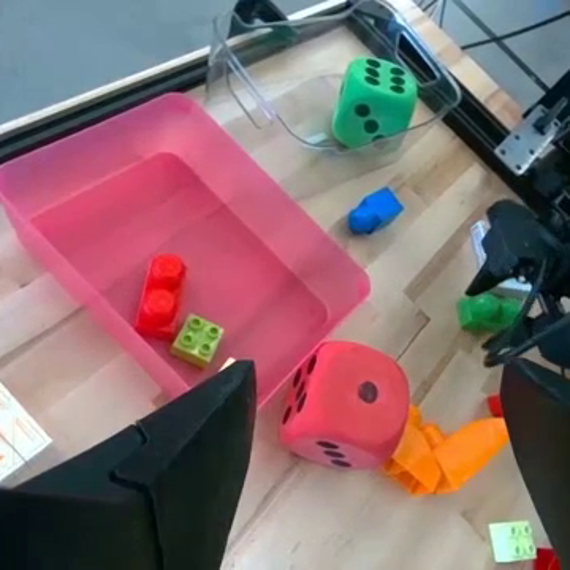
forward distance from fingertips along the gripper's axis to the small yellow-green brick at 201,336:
28 cm
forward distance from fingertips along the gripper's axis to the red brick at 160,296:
28 cm
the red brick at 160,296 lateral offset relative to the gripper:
left by 15 cm
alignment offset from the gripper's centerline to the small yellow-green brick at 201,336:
left by 12 cm; down by 12 cm
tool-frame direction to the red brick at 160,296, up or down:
down
